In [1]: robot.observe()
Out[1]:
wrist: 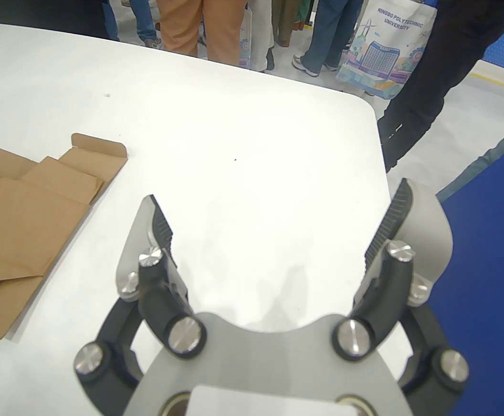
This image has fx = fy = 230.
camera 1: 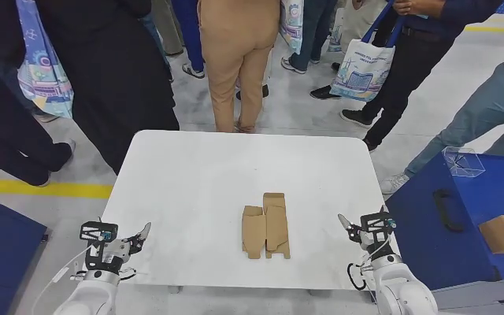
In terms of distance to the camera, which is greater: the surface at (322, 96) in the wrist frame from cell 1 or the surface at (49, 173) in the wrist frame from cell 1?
The surface at (322, 96) in the wrist frame from cell 1.

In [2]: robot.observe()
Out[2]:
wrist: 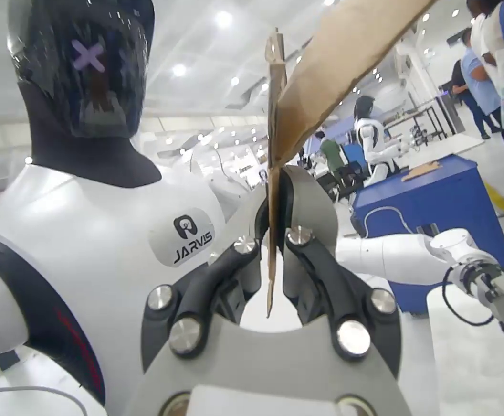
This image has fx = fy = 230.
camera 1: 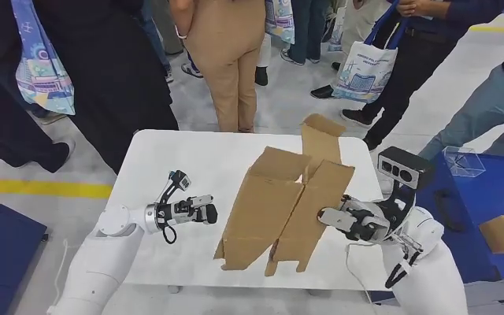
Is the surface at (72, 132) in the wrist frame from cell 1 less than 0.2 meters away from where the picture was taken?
No.

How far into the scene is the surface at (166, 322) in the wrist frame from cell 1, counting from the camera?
0.068 meters.

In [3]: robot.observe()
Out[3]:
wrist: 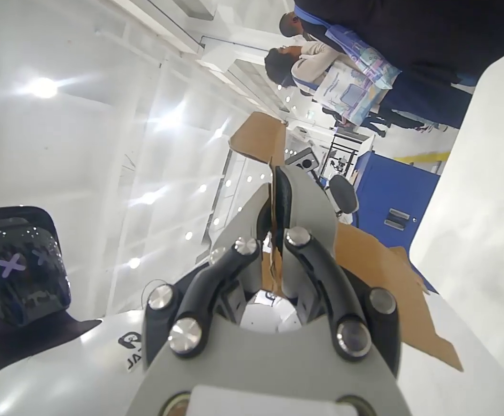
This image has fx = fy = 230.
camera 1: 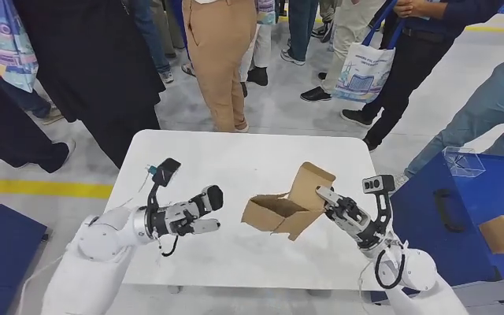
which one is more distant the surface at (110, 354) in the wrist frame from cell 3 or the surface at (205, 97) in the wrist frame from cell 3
The surface at (205, 97) in the wrist frame from cell 3.

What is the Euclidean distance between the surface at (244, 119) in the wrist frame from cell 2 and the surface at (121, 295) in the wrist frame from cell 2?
6.323 meters.

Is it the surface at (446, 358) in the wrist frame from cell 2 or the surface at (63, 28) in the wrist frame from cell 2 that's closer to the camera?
The surface at (63, 28) in the wrist frame from cell 2.

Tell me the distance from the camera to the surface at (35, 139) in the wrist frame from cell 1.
0.317 meters.

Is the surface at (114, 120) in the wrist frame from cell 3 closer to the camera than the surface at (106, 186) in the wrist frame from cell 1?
No.

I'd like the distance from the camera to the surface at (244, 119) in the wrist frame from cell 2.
6.041 meters.

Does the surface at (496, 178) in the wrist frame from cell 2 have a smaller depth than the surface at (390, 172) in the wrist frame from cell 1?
No.

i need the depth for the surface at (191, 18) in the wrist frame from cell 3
4.105 meters.

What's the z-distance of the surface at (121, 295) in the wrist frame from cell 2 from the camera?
0.256 meters.

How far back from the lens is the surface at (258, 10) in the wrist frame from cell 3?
4.211 meters.

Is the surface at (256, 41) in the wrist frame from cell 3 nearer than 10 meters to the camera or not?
Yes.

